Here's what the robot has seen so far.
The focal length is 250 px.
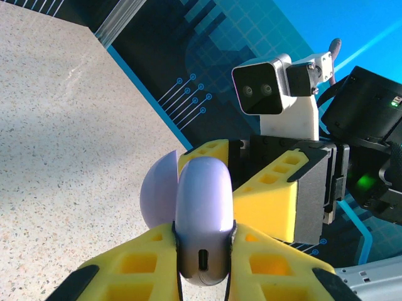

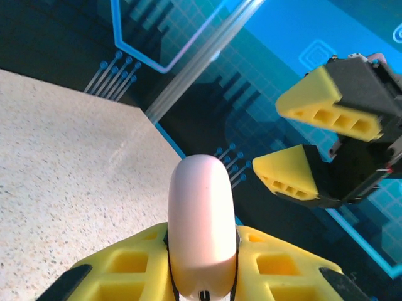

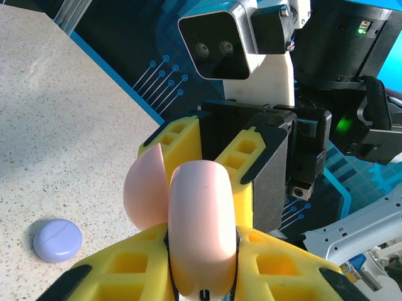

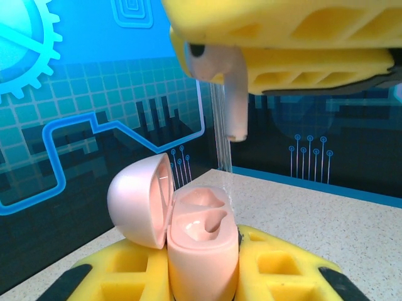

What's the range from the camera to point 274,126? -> 77.4 centimeters
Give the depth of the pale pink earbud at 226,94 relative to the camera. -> 6.4 centimeters
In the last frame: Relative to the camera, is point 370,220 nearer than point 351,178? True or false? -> true
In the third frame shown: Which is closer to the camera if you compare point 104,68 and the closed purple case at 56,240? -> the closed purple case at 56,240
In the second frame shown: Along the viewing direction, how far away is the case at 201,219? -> 6.6 centimeters
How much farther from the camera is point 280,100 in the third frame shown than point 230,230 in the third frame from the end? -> 9.1 centimeters
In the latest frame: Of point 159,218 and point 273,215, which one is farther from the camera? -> point 273,215
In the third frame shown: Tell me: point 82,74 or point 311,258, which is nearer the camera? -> point 311,258
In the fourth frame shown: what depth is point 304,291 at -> 5.5 centimeters
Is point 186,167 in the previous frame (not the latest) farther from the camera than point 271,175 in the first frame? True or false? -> false
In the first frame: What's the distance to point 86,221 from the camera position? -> 32.4 centimeters
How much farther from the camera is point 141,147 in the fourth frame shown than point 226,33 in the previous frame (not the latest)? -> 54.4 centimeters
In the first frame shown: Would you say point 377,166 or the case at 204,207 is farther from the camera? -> point 377,166
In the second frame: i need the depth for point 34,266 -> 23.8 centimeters
